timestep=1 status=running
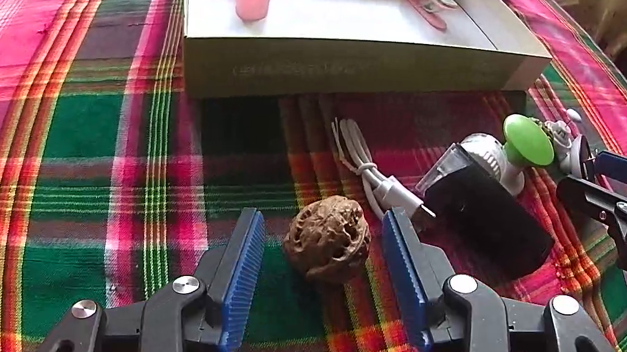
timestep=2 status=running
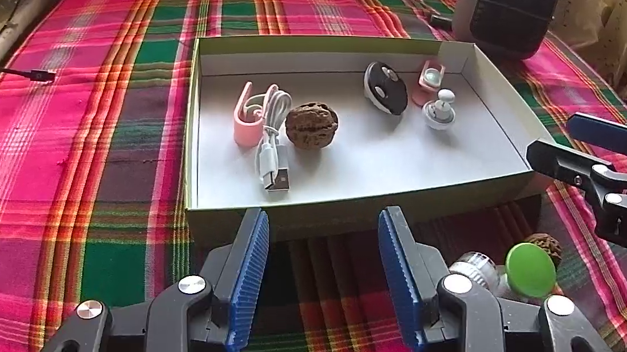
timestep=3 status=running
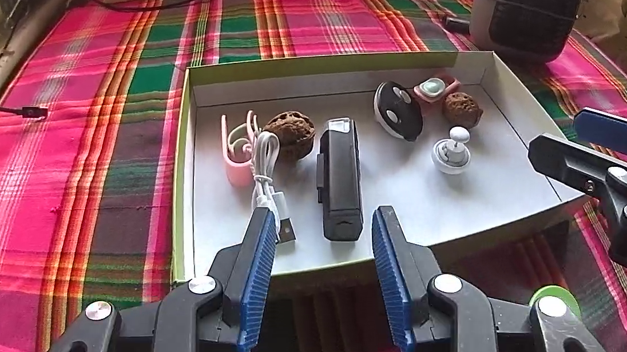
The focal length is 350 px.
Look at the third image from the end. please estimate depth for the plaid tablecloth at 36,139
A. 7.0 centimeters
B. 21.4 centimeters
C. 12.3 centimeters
C.

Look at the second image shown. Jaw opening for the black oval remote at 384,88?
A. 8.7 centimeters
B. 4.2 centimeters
B.

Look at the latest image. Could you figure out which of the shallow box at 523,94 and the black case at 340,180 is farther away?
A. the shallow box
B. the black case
A.

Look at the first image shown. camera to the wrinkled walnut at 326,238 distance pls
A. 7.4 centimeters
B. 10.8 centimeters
B.

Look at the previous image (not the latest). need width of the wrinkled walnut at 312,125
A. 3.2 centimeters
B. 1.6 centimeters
A.

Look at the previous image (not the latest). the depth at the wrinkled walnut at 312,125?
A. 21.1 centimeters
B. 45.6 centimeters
A.

